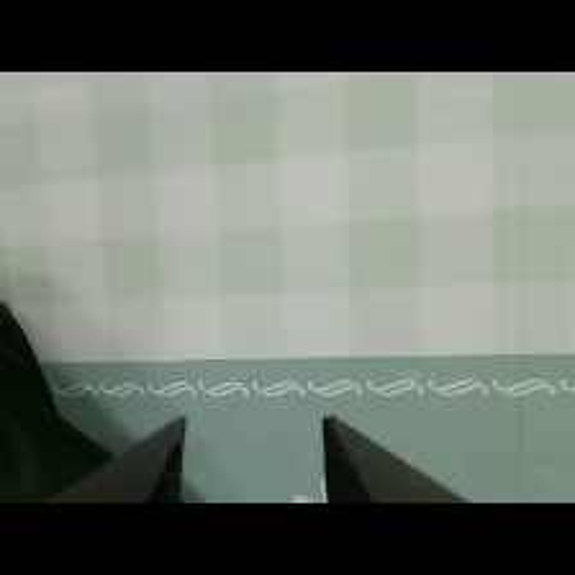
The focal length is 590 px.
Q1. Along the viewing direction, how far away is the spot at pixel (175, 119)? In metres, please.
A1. Around 0.374 metres.

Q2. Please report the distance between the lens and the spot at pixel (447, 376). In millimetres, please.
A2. Around 345 millimetres.

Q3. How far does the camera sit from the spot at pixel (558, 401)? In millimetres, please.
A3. Around 334 millimetres.

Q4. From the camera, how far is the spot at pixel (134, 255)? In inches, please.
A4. Around 15.1 inches.

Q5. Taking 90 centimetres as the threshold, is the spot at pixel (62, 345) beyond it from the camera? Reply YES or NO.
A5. NO.

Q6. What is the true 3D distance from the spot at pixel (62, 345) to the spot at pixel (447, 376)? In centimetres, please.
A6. Around 25.1 centimetres.

